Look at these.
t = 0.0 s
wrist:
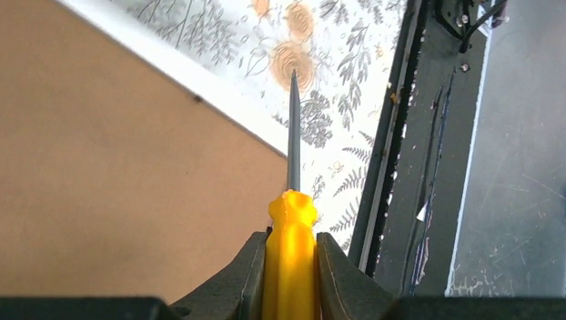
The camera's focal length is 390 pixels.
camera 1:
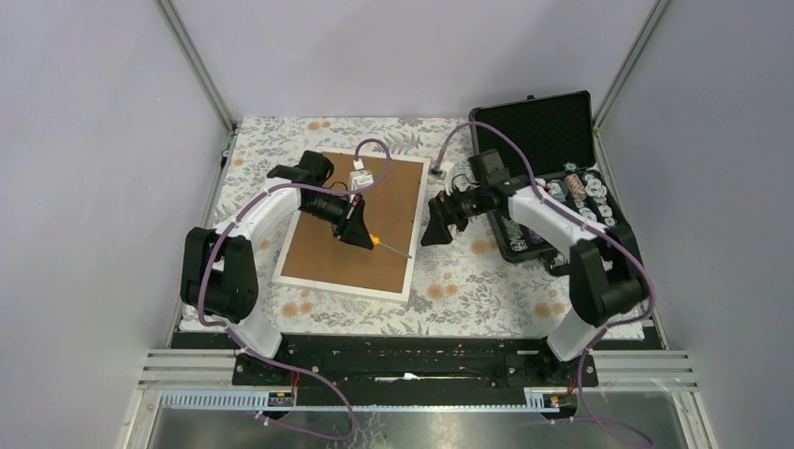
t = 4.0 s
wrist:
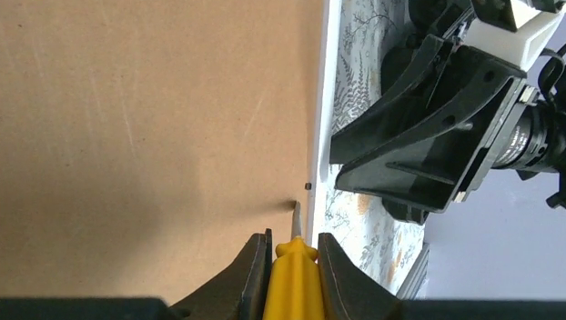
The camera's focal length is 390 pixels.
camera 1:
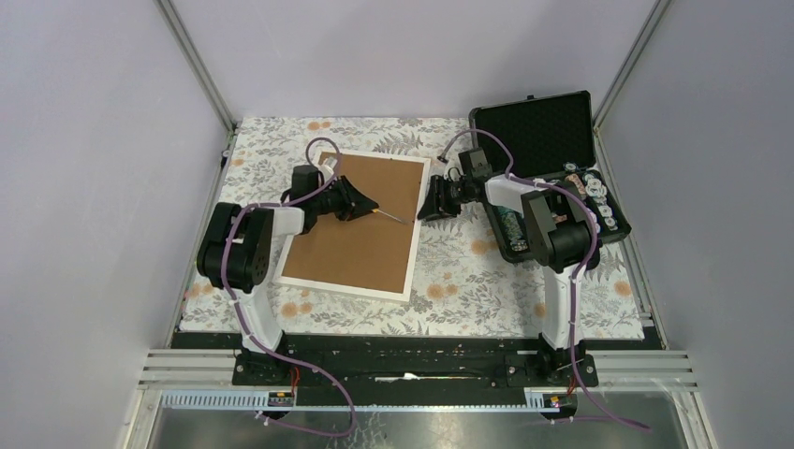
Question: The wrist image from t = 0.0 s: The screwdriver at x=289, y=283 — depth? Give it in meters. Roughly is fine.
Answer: Approx. 0.11 meters.

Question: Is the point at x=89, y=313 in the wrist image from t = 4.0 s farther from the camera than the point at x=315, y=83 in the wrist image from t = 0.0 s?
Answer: Nope.

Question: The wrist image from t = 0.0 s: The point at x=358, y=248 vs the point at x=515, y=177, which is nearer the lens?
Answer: The point at x=358, y=248.

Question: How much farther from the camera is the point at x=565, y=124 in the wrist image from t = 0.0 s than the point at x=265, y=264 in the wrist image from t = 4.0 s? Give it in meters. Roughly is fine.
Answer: 0.54 meters.

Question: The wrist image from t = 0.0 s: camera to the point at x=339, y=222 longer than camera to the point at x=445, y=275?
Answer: Nope.

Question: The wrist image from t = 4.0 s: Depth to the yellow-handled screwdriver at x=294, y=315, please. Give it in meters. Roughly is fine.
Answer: Approx. 0.09 meters.

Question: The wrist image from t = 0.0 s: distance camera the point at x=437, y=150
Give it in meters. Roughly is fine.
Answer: Approx. 0.43 meters.

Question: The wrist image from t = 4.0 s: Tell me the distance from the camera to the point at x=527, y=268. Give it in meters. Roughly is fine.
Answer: Approx. 0.76 meters.

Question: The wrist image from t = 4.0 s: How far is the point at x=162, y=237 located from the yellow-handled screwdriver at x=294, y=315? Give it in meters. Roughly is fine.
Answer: Approx. 0.08 meters.

